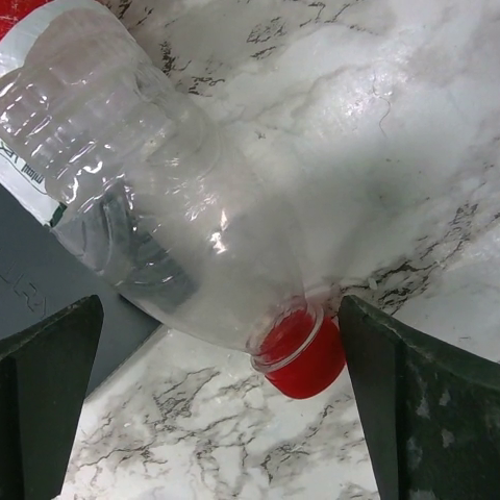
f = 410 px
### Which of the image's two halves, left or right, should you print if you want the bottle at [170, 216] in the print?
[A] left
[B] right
A

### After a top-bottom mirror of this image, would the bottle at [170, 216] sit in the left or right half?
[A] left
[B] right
A

